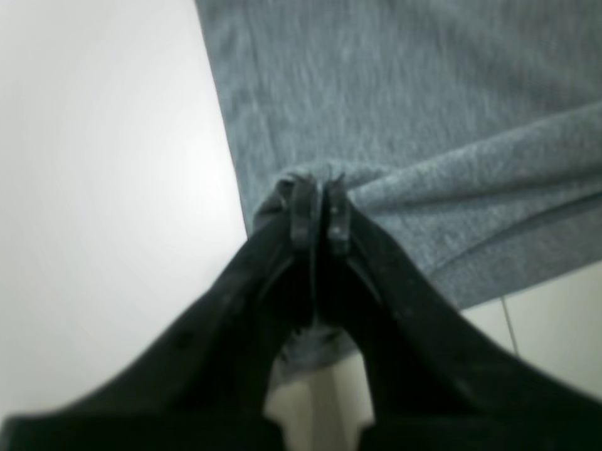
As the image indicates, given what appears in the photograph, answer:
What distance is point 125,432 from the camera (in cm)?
4.1

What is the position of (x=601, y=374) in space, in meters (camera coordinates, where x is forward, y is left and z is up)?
(0.196, -0.187, -0.092)

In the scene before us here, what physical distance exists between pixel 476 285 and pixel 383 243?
12.2cm

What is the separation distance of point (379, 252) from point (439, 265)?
4.17 inches

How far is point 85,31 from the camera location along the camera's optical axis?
16.5cm

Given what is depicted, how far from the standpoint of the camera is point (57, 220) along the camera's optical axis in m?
0.165

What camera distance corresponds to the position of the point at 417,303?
66 millimetres

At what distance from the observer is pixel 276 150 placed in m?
0.170

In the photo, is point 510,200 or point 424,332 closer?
point 424,332

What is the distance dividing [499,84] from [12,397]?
292 millimetres

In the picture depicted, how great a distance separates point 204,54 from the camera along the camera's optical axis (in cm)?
17.1

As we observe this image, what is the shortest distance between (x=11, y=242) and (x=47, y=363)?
0.191 feet

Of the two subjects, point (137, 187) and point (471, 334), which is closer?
point (471, 334)

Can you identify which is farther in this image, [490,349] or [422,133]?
[422,133]

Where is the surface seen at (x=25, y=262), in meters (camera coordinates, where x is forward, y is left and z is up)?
(0.163, 0.126, -0.017)

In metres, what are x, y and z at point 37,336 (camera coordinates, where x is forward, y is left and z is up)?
(0.163, 0.121, -0.051)

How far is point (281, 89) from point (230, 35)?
0.036 meters

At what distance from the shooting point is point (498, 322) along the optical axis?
0.183m

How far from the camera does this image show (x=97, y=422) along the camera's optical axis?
4.2cm

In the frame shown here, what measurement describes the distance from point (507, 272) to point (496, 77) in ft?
0.362

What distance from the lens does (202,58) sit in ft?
0.559
